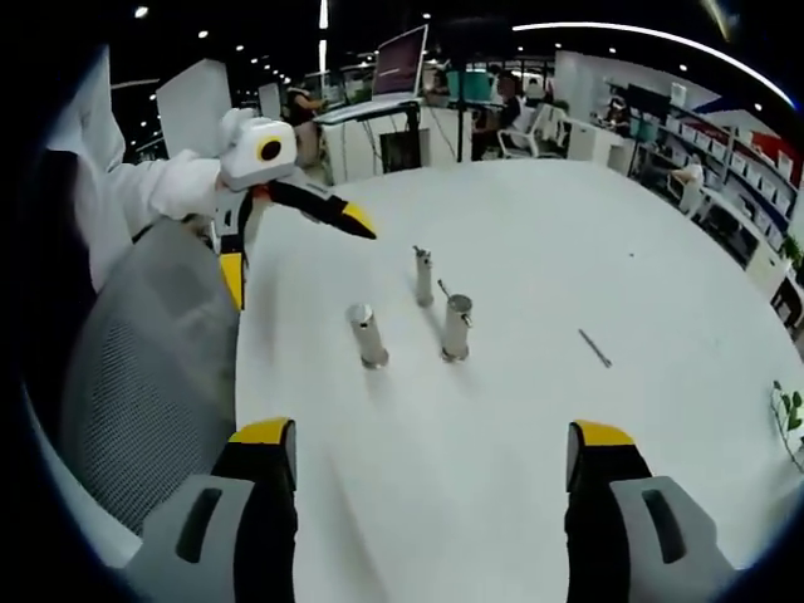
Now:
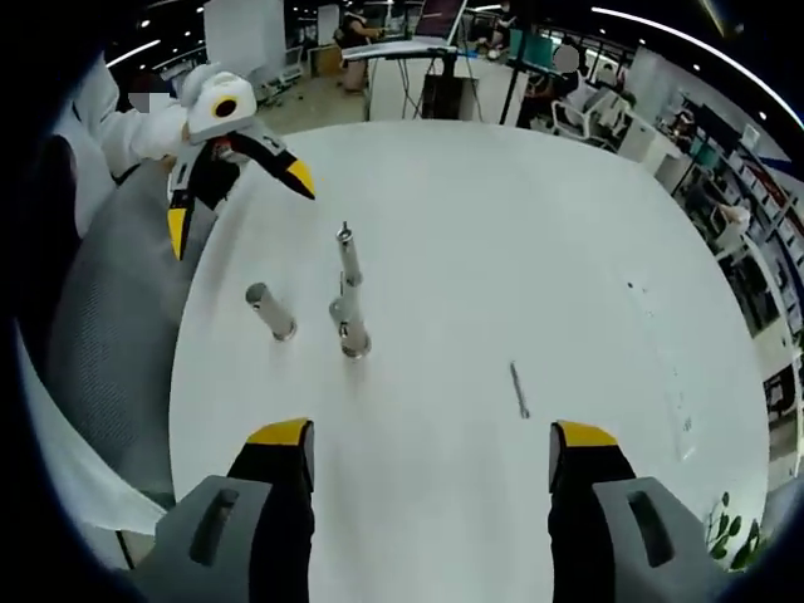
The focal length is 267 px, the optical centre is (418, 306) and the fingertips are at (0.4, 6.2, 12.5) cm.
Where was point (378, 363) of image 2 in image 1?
[479, 361]
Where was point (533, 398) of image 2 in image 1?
[609, 351]
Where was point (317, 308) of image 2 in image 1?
[399, 332]
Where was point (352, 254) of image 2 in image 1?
[428, 273]
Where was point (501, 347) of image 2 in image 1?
[567, 321]
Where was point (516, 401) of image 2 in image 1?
[596, 356]
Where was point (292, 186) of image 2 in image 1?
[347, 229]
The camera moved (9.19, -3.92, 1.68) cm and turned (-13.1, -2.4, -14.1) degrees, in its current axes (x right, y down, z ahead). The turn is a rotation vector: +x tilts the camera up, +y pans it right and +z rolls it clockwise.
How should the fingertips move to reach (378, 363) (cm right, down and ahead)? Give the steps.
In image 1: (479, 361)
Lens distortion: small
Corrected for the turn = (479, 361) rotated by (13.1, 2.4, 14.1) degrees = (481, 314)
Parallax in x = 481 - 378 = 103 px
Pixels from centre = 481 - 418 = 63 px
Depth = (focal length × move right - pixels from centre × move ahead) / parallax = (267 × 9.19 - 63 × 1.68) / 103 = (2453.73 - 105.84) / 103 = 2347.89 / 103 = 22.8 cm
Right of the camera ≈ -3.5 cm
Down from the camera ≈ 5.0 cm
Offset = (right, down, depth) - fingertips = (-3.5, 5.0, 22.8) - (0.4, 6.2, 12.5) = (-3.9, -1.2, 10.3) cm
Between the fingers? no
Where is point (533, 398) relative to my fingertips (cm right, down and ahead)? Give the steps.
In image 1: (609, 351)
Lens distortion: too large to triangulate
Estimated depth ≈ 21.0 cm
Right of the camera ≈ 10.1 cm
Down from the camera ≈ 8.1 cm
Offset = (right, down, depth) - fingertips = (10.1, 8.1, 21.0) - (0.4, 6.2, 12.5) = (9.7, 1.9, 8.5) cm
Between the fingers? no
